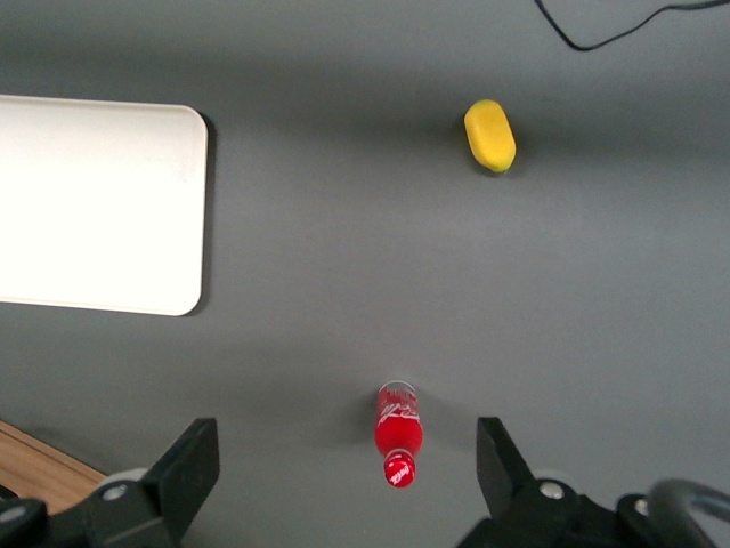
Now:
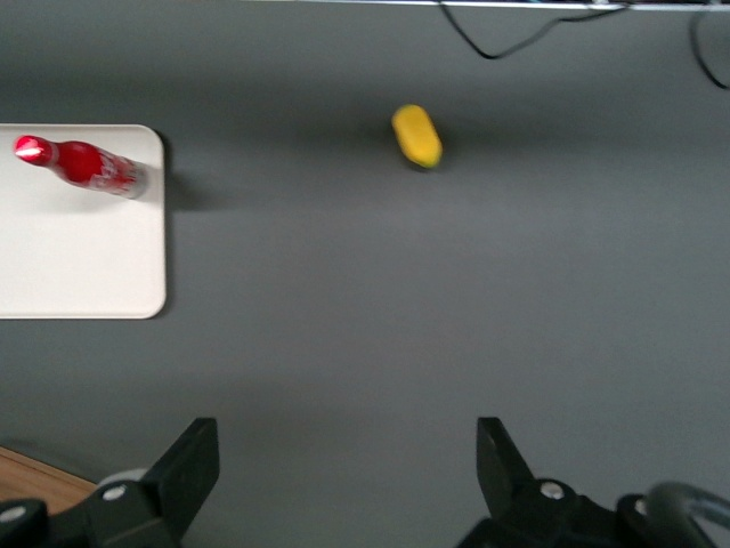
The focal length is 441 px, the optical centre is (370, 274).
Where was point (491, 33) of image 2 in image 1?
[584, 21]
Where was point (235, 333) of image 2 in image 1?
[272, 339]
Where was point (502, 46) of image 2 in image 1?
[595, 36]
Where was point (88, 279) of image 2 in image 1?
[121, 269]
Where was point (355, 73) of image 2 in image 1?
[424, 60]
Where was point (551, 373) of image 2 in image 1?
[617, 411]
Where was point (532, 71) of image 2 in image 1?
[628, 67]
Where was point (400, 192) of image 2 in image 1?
[465, 197]
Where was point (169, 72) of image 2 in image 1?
[220, 49]
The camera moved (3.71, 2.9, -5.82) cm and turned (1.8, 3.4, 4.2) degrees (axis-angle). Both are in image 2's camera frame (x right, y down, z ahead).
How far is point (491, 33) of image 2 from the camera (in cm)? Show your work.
In image 1: (584, 21)
Lens distortion: small
With the camera's turn undone = (584, 21) rotated by (-1.8, -3.4, -4.2) degrees = (532, 32)
Disparity in x = 532 - 491 = 41 px
Pixels from centre = 532 - 370 = 162 px
Depth = (focal length * move right - pixels from centre * move ahead) / disparity = (441 * 3.71 - 162 * (-5.82)) / 41 = (1636.11 - (-942.84)) / 41 = 2578.95 / 41 = 62.9 cm
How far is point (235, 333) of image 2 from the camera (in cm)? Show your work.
In image 1: (272, 339)
Lens distortion: small
With the camera's turn undone = (272, 339) rotated by (-1.8, -3.4, -4.2) degrees = (249, 362)
Disparity in y = 362 - 333 = 29 px
Pixels from centre = 362 - 274 = 88 px
Depth = (focal length * move down - pixels from centre * move ahead) / disparity = (441 * 2.9 - 88 * (-5.82)) / 29 = (1278.9 - (-512.16)) / 29 = 1791.06 / 29 = 61.8 cm
